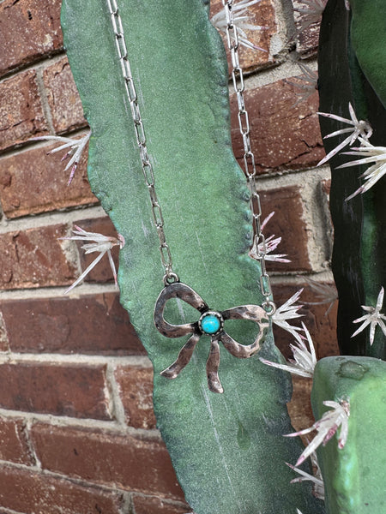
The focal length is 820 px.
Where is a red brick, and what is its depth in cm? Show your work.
Position in the image: (108, 459)
Edge pixels: (33, 439), (175, 476)
Apparent size = sqrt((175 - 33)^2 + (476 - 439)^2) = 147 px
Actual size: about 16.5 cm
Distance from the camera = focal length * actual size / apparent size = 820 * 16.5 / 147 = 92.0 cm
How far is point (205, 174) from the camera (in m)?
0.629
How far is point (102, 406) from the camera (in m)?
0.909
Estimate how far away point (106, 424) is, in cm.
91.3
